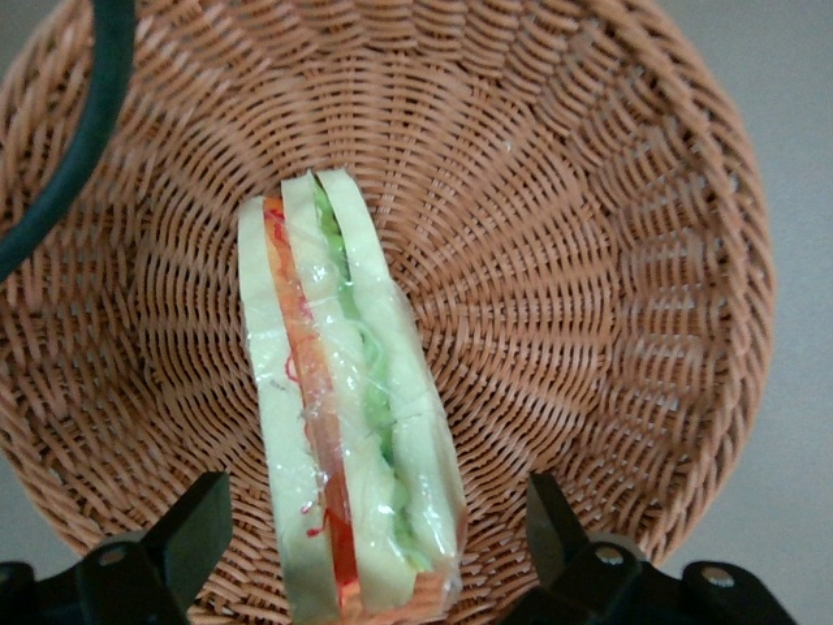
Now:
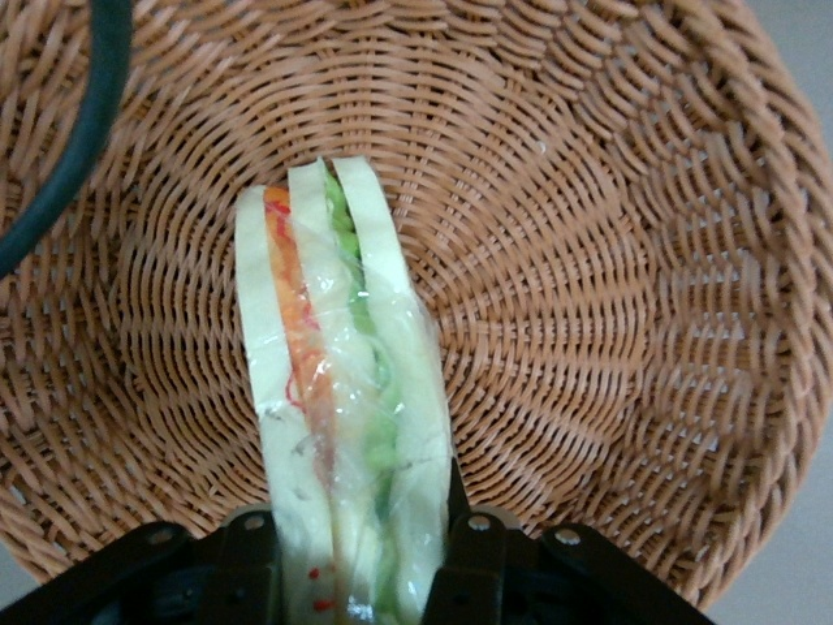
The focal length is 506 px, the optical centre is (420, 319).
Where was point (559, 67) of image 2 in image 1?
[517, 74]
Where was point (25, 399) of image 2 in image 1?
[58, 391]
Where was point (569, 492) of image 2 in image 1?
[552, 459]
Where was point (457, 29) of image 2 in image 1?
[426, 46]
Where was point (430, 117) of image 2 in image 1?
[406, 125]
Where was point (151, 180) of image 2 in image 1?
[162, 192]
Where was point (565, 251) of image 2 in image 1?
[533, 238]
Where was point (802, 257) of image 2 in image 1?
[733, 231]
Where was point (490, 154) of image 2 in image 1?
[461, 154]
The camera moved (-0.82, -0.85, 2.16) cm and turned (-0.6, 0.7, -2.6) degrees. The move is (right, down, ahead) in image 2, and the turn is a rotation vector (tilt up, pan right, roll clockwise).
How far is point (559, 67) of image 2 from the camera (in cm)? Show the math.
Match in image 1: (517, 74)
Lens distortion: small
Corrected for the turn = (517, 74) rotated by (0.6, -0.7, 2.6) degrees = (522, 73)
Parallax in x = 522 - 559 = -37 px
Pixels from centre = 522 - 420 = 102 px
Depth = (focal length * move right - pixels from centre * move ahead) / parallax = (506 * (-0.82) - 102 * 2.16) / (-37) = (-414.92 - 220.32) / (-37) = -635.24 / (-37) = 17.2 cm
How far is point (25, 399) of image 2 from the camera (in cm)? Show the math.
Match in image 1: (58, 391)
Lens distortion: small
Corrected for the turn = (58, 391) rotated by (0.6, -0.7, 2.6) degrees = (46, 369)
Parallax in y = 369 - 399 = -30 px
Pixels from centre = 369 - 319 = 50 px
Depth = (focal length * move down - pixels from centre * move ahead) / parallax = (506 * (-0.85) - 50 * 2.16) / (-30) = (-430.1 - 108) / (-30) = -538.1 / (-30) = 17.9 cm
